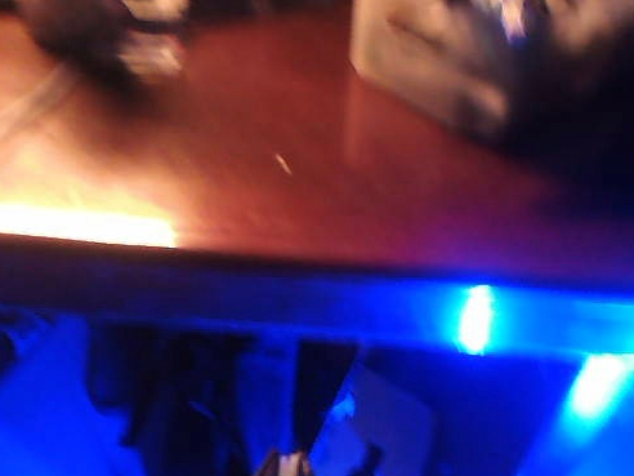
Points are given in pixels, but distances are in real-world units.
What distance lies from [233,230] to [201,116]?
11.6 cm

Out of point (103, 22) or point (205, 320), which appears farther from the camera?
point (103, 22)

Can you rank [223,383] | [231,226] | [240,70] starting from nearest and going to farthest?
[231,226]
[240,70]
[223,383]

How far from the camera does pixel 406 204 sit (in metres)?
0.33

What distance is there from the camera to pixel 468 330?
0.32m

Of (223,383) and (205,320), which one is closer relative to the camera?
(205,320)

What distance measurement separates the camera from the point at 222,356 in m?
0.77

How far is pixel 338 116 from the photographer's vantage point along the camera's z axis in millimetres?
397

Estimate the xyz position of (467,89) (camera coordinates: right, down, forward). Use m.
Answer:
(0.098, -0.097, 0.377)

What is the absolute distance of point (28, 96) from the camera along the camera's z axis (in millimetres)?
400

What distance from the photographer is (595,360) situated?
328 mm

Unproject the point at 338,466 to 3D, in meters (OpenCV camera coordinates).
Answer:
(0.029, 0.307, 0.796)

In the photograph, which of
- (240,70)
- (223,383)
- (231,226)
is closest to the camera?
(231,226)

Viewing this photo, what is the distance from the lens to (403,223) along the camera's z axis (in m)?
0.32

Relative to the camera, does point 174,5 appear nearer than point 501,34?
No

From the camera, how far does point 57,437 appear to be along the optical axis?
3.274ft

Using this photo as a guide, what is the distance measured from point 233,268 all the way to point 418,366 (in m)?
0.66

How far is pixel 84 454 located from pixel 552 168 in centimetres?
89.8

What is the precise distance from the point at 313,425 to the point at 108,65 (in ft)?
1.61

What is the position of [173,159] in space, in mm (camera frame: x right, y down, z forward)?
(-86, -47, 354)

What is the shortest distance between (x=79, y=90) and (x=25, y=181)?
0.336 ft

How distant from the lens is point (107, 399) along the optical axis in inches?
40.72

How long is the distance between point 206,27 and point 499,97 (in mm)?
257
